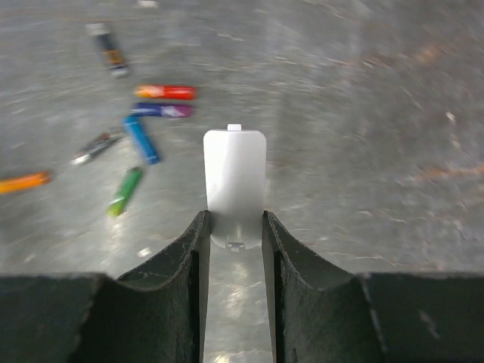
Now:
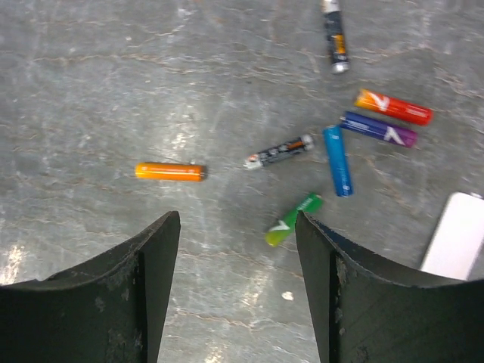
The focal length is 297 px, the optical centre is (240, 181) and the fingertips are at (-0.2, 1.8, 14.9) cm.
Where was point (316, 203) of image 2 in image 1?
[138, 175]
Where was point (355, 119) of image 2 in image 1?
[147, 107]
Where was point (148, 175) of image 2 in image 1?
[4, 189]
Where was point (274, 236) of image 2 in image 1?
[116, 208]
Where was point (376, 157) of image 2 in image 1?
[170, 130]
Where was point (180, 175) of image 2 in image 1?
[30, 183]
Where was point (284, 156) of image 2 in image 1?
[103, 146]
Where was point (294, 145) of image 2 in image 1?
[106, 136]
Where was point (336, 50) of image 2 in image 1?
[110, 62]
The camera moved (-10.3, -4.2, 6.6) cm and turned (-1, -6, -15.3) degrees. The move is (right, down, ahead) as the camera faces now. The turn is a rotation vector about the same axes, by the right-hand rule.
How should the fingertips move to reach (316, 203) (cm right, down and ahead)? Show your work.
Same point in image 1: (138, 175)
Lens distortion: small
Corrected for the turn = (138, 175) rotated by (1, 6, 15.3) degrees = (177, 148)
Shift in x = 177 − 316 = -139 px
Pixels from centre = 177 − 240 = -63 px
Depth = (focal length × move right − pixels from centre × move ahead) / shift = (297 × (-10.3) − (-63) × 6.6) / (-139) = (-3059.1 − (-415.8)) / (-139) = -2643.3 / (-139) = 19.0 cm
Right of the camera = (x − centre x) × depth / focal length = (316 − 240) × 19.0 / 297 = 4.9 cm
Down from the camera = (y − centre y) × depth / focal length = (203 − 181) × 19.0 / 297 = 1.4 cm
From the fingertips = (right, down, depth) − fingertips = (4.9, 1.4, 19.0) − (-0.2, 1.8, 14.9) = (5.1, -0.4, 4.1) cm
Between the fingers? no
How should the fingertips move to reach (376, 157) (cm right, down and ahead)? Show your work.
Same point in image 1: (170, 130)
Lens distortion: small
Corrected for the turn = (170, 130) rotated by (1, 6, 15.3) degrees = (218, 113)
Shift in x = 218 − 376 = -158 px
Pixels from centre = 218 − 240 = -22 px
Depth = (focal length × move right − pixels from centre × move ahead) / shift = (297 × (-10.3) − (-22) × 6.6) / (-158) = (-3059.1 − (-145.2)) / (-158) = -2913.9 / (-158) = 18.4 cm
Right of the camera = (x − centre x) × depth / focal length = (376 − 240) × 18.4 / 297 = 8.4 cm
Down from the camera = (y − centre y) × depth / focal length = (157 − 181) × 18.4 / 297 = -1.5 cm
From the fingertips = (right, down, depth) − fingertips = (8.4, -1.5, 18.4) − (-0.2, 1.8, 14.9) = (8.6, -3.3, 3.5) cm
Between the fingers? no
